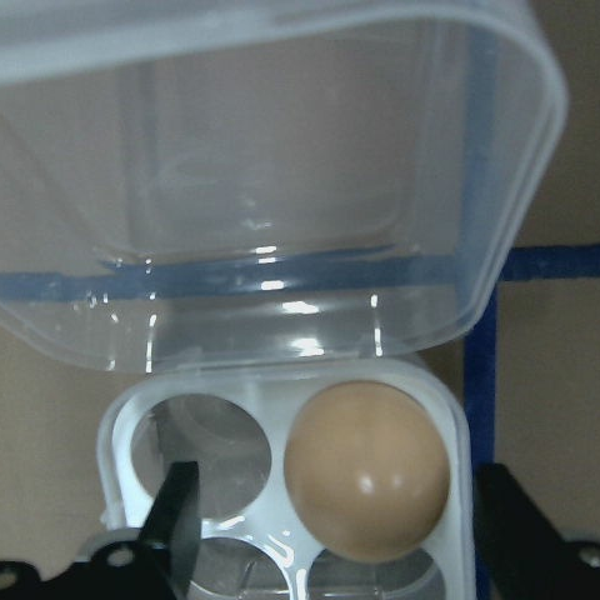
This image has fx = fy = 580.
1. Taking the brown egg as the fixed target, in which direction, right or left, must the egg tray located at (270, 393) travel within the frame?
Right.
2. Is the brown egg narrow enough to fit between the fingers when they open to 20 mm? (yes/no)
No.
